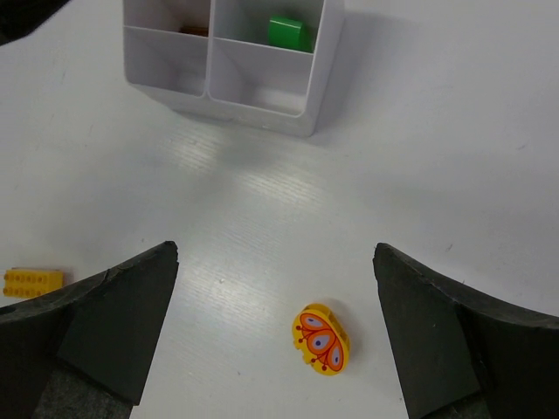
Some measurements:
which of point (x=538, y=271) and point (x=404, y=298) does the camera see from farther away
point (x=538, y=271)
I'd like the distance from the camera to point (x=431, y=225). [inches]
13.1
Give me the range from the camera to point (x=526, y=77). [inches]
12.8
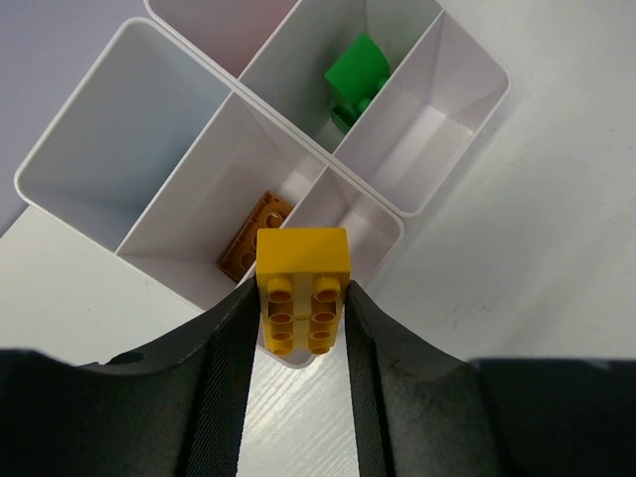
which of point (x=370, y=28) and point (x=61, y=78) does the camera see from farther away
point (x=61, y=78)
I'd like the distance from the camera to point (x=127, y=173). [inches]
8.6
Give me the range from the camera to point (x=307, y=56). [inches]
8.2
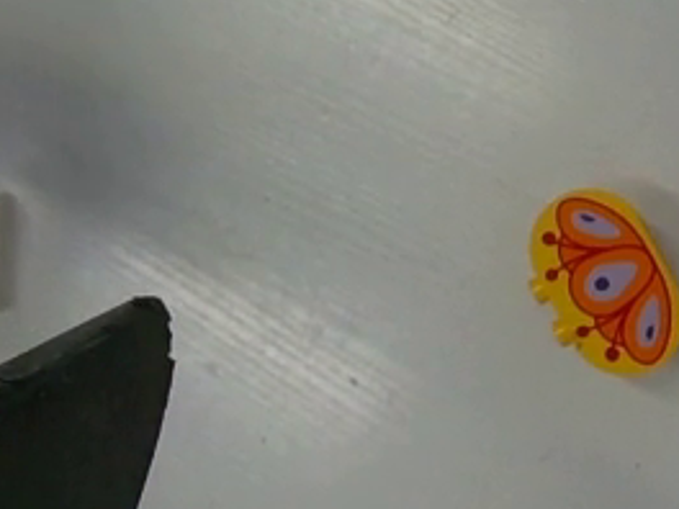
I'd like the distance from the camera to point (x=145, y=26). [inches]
15.9
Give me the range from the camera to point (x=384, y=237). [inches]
14.8
